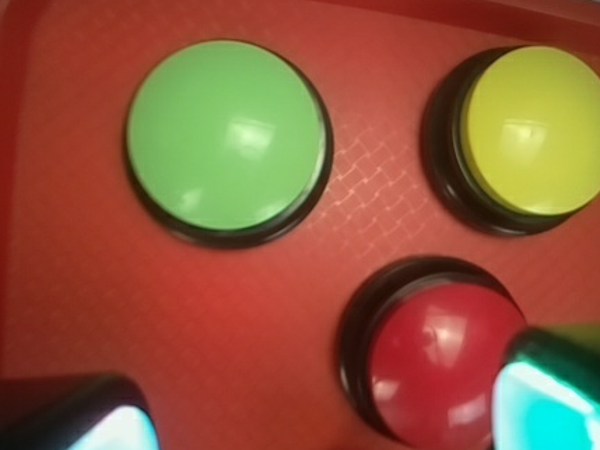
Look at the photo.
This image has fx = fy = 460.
What's the depth of the spot at (x=168, y=338) in this frame (m)? Roughly is fine.
0.20 m
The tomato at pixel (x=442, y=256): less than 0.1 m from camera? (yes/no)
Not in the image
Looking at this photo, what's the depth of the spot at (x=3, y=51) (m)? Roughly is fine.
0.19 m
Point to the green button.
(x=228, y=139)
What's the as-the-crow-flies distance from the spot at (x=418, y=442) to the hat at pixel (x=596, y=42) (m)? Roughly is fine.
Hat not found
